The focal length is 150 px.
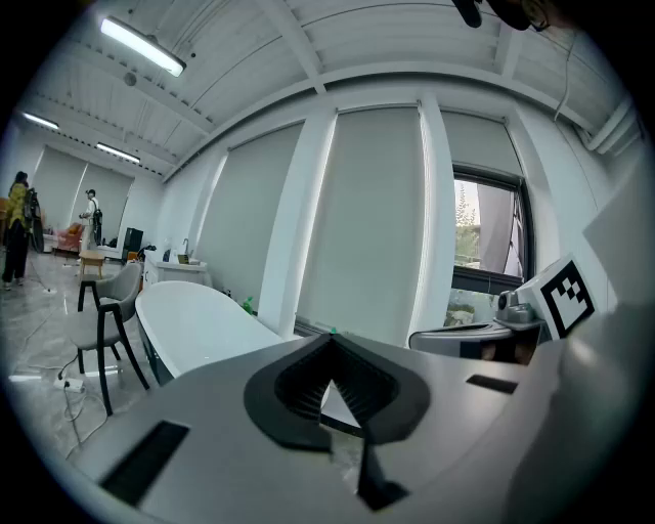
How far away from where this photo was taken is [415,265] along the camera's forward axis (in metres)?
0.819

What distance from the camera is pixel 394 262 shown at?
865 mm

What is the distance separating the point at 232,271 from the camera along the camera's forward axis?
1357mm

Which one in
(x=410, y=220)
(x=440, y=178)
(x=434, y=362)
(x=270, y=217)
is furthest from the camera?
(x=270, y=217)

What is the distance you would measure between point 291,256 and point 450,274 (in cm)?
87.1

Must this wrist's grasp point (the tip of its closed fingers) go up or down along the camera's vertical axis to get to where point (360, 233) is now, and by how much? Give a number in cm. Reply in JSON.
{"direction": "up", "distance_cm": 22.4}

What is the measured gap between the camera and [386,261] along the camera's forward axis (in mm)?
882

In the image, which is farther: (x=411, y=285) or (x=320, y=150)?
(x=320, y=150)

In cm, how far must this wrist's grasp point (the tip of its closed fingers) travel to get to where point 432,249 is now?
76.8

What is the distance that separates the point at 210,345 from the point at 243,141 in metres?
2.350

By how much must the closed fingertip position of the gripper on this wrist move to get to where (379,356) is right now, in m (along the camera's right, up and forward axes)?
(0.019, 0.002, -0.037)

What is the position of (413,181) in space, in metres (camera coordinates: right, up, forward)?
(0.553, 0.514, 0.864)

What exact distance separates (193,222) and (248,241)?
1.078m

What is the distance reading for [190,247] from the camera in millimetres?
1605

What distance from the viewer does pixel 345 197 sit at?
1024 millimetres

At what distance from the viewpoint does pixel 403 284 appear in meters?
0.832

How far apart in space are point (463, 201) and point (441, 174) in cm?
38.8

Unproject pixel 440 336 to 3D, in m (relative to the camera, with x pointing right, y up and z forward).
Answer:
(0.112, -0.076, 0.126)

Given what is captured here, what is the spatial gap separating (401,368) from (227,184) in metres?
2.227

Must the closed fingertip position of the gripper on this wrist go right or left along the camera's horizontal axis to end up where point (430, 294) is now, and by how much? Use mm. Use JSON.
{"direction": "right", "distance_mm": 462}

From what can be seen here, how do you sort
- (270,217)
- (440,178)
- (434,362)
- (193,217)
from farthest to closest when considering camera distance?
(193,217) > (270,217) > (440,178) > (434,362)

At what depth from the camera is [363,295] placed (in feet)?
2.976

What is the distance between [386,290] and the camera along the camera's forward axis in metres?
0.864

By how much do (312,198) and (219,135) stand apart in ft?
7.157

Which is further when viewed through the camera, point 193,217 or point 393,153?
point 193,217

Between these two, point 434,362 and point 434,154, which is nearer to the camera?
point 434,362

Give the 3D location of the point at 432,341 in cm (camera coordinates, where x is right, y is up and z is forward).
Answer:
(10.6, -8.3, 13.1)
